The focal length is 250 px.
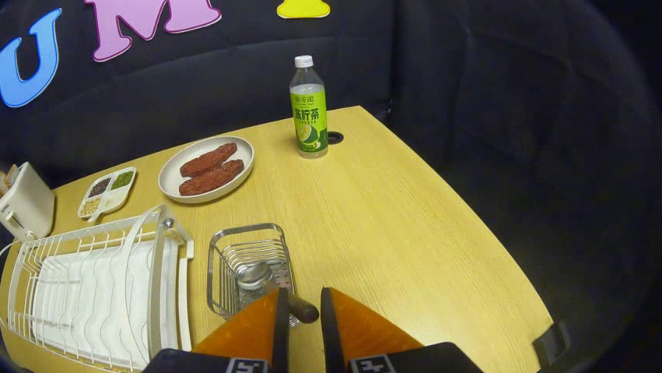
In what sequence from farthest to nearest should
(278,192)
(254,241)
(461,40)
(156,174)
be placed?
(461,40), (156,174), (278,192), (254,241)

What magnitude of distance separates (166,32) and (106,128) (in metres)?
0.344

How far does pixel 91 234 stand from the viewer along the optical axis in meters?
0.245

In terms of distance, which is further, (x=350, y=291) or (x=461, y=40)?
(x=461, y=40)

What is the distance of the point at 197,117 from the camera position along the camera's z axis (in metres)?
0.609

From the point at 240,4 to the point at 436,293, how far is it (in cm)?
78.3

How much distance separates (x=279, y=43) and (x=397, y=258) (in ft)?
2.128

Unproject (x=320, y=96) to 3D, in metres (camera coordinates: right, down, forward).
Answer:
(-0.014, -0.172, 0.403)

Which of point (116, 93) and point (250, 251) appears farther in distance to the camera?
point (116, 93)

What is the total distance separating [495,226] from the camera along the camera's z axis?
26.31 inches

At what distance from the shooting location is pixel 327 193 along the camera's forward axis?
1.315ft

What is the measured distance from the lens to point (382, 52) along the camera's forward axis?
0.717m

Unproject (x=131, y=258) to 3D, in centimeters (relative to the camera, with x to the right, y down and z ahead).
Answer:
(-28.0, 11.9, 26.8)

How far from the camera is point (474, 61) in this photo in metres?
0.544

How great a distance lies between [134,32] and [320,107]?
55.1 cm

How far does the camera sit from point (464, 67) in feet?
1.894

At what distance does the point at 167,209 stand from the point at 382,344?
301 millimetres

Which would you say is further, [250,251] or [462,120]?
[462,120]

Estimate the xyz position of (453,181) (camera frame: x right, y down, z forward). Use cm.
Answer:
(40.5, -1.9, 77.7)

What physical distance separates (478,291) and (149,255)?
1.401 ft

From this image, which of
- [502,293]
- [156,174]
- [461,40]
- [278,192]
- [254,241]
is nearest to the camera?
[502,293]

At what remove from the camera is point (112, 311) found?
19.6 cm

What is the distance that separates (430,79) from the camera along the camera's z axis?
27.17 inches
